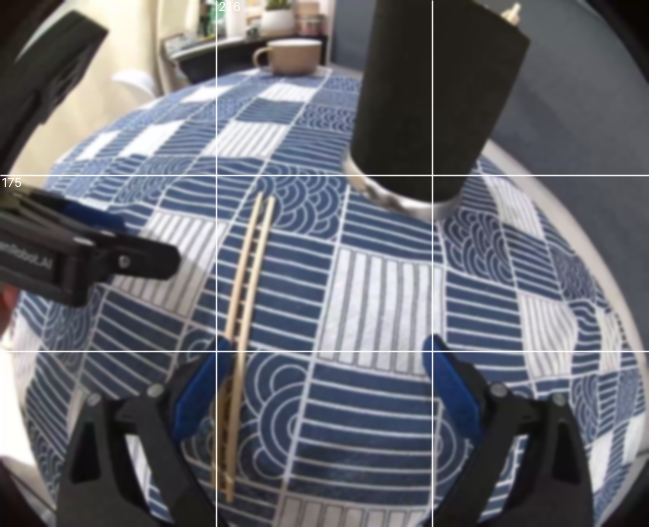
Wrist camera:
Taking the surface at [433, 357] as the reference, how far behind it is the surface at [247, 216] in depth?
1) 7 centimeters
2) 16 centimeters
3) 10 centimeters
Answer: 1
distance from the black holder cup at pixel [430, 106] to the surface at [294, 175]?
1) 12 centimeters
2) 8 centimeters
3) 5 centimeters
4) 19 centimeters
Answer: 1
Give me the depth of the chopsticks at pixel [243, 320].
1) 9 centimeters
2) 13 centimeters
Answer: 2
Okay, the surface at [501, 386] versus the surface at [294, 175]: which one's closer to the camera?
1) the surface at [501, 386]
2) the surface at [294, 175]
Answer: 1
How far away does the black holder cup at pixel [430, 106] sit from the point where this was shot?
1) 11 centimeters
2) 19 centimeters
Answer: 1
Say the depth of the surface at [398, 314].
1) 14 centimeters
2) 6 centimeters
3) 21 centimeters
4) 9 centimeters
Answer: 1
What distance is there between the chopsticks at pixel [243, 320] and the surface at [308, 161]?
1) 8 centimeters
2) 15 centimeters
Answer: 2
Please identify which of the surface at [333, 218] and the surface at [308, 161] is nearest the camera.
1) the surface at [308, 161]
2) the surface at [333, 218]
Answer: 2
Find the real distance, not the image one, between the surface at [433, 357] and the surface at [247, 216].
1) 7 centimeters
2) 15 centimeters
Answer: 2
